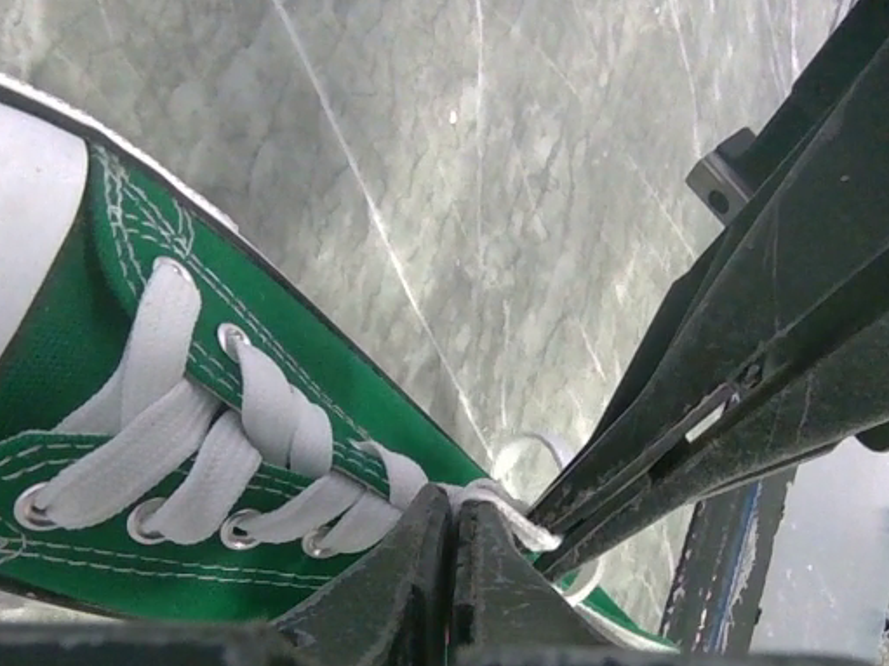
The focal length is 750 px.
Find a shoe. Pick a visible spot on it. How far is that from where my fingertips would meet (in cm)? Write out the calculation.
Where the fingertips would meet: pixel (459, 500), depth ≈ 14.9 cm
Shoe: pixel (79, 425), depth ≈ 12.4 cm
Forward = object depth − fingertip depth = 12.4 − 14.9 = -2.5 cm
Right of the fingertips ≈ -6.2 cm
Down from the fingertips ≈ -1.5 cm
Total distance = √(forward² + right² + down²) = √((-2.5)² + (-6.2)² + (-1.5)²) = 6.9 cm
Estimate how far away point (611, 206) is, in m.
0.330
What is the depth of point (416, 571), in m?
0.099
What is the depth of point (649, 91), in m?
0.349
